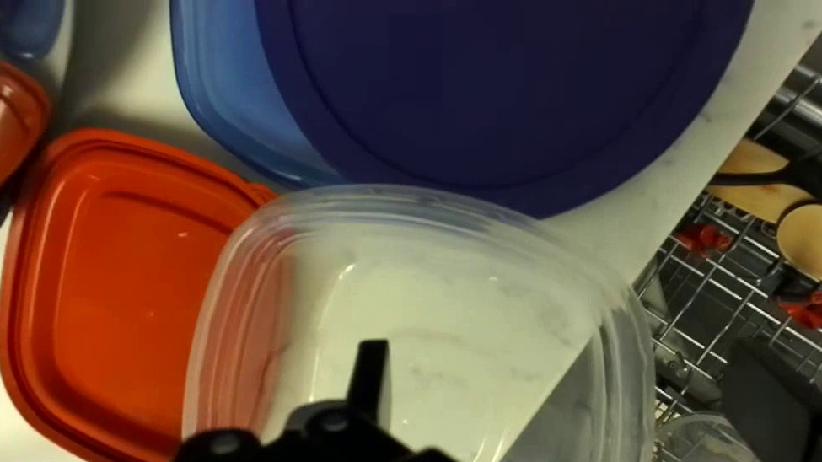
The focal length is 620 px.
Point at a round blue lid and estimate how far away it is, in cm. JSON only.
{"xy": [507, 102], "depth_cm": 24.1}
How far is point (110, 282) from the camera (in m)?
0.326
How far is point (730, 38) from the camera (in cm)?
21.3
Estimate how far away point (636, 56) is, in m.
0.225
